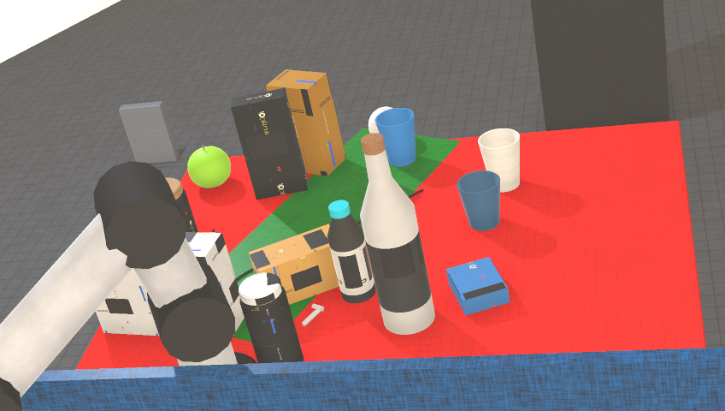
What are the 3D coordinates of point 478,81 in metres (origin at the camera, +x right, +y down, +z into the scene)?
(0.423, -0.451, 4.215)

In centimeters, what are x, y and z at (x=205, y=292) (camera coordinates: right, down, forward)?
(-20.0, 11.1, 147.6)

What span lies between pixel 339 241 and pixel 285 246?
0.393ft

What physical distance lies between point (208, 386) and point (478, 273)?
0.479 m

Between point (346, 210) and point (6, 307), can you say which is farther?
point (6, 307)

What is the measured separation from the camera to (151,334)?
1.760m

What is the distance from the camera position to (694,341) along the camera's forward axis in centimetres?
152.3

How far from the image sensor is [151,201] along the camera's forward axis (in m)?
1.377

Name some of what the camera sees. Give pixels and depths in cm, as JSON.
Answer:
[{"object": "cup", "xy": [502, 156], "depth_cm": 187.5}, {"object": "box", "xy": [478, 286], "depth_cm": 166.5}]

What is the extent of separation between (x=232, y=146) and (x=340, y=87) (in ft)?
1.680

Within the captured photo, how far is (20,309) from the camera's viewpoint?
1.368 meters

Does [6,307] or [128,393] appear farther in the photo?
[6,307]

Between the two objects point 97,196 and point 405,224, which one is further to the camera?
point 405,224

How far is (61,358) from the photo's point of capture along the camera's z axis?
127.82 inches

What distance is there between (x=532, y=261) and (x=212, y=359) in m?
0.516

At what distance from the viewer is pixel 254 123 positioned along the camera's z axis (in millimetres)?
1972

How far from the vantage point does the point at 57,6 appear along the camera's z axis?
543.7 cm

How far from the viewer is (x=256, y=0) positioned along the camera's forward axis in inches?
210.46
